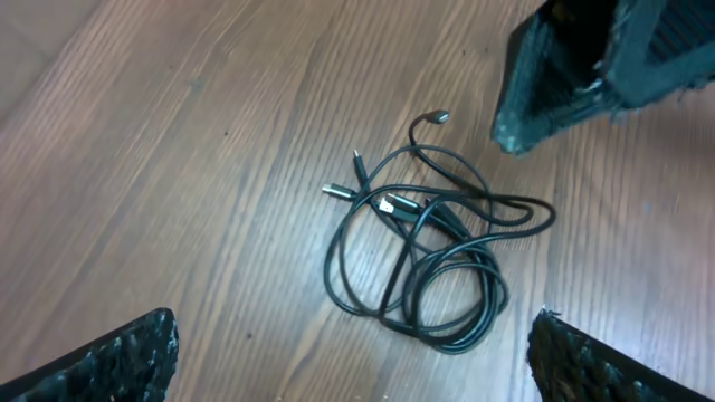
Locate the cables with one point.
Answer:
(430,251)

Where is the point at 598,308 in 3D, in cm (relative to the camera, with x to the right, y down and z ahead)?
(21.7, 9.7, 32.5)

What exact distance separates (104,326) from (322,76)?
315 mm

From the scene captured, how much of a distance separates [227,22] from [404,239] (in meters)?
0.316

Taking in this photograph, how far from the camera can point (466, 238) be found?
331 mm

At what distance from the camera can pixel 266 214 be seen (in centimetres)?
34.6

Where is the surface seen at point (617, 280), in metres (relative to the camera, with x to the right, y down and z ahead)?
(0.239, 0.074, 0.333)

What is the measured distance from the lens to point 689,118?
0.386m

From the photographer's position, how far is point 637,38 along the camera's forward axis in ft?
0.379

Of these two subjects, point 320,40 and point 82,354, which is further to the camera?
point 320,40

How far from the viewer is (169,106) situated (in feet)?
1.242

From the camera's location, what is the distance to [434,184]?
1.173 ft

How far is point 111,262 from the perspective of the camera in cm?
33.0

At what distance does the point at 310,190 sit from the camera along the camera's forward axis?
35.4 centimetres

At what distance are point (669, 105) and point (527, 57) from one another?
33.6 cm

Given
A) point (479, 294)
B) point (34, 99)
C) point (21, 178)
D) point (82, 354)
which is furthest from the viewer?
point (34, 99)

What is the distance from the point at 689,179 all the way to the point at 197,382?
506mm

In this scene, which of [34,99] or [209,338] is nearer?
[209,338]
